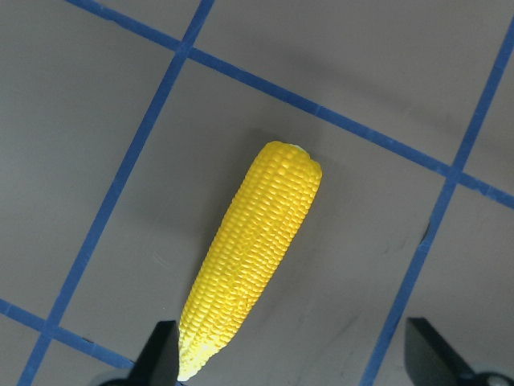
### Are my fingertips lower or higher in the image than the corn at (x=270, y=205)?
lower

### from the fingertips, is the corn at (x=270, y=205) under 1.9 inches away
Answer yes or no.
no

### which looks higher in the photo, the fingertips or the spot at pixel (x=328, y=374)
the fingertips

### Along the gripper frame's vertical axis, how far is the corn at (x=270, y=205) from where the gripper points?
up 1.6 inches

